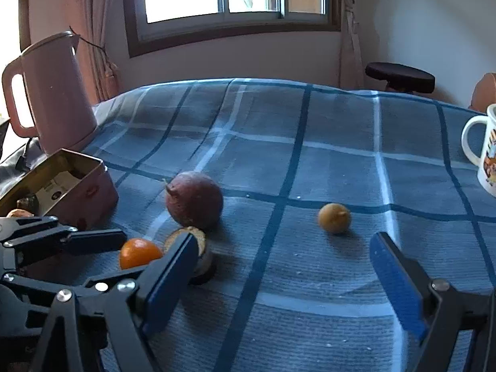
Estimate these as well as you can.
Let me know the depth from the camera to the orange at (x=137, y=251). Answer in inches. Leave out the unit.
5.7

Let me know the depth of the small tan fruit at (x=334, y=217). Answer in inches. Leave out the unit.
7.5

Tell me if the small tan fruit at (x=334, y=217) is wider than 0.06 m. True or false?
false

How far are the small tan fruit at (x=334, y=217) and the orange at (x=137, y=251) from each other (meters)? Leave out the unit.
0.154

